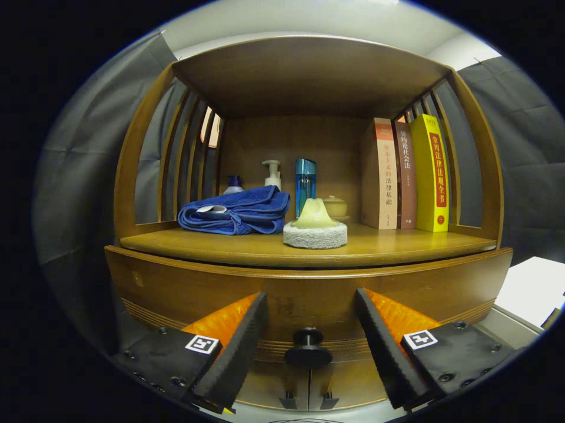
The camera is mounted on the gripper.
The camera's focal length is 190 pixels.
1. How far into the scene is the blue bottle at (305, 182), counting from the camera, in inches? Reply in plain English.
From the lens, the blue bottle at (305, 182) is about 18.9 in away.
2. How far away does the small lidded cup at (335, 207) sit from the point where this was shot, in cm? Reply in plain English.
The range from the camera to the small lidded cup at (335, 207) is 44.4 cm.
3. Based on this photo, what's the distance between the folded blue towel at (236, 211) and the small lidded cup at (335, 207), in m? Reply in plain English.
The folded blue towel at (236, 211) and the small lidded cup at (335, 207) are 0.245 m apart.
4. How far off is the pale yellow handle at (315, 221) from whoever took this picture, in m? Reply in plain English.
The z-distance from the camera to the pale yellow handle at (315, 221) is 0.214 m.
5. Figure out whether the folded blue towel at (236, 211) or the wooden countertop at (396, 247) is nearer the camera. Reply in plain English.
Of the wooden countertop at (396, 247) and the folded blue towel at (236, 211), nearest the camera position is the wooden countertop.
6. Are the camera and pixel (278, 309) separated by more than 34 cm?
Nope
